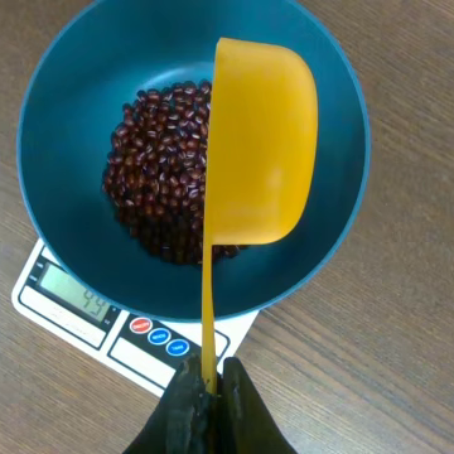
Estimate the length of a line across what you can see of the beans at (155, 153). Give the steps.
Real size ≈ 10.5 cm
Edges: (150, 255), (159, 89)
Size in the image = sqrt((159 - 150)^2 + (255 - 89)^2) = 166 px
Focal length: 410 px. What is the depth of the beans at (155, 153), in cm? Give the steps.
Depth = focal length * real size / size in the image = 410 * 10.5 / 166 = 25.9 cm
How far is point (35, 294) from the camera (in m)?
0.28
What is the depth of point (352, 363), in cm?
29.1
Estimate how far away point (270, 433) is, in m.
0.06
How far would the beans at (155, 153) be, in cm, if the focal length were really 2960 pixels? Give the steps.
Depth = focal length * real size / size in the image = 2960 * 10.5 / 166 = 187.2 cm
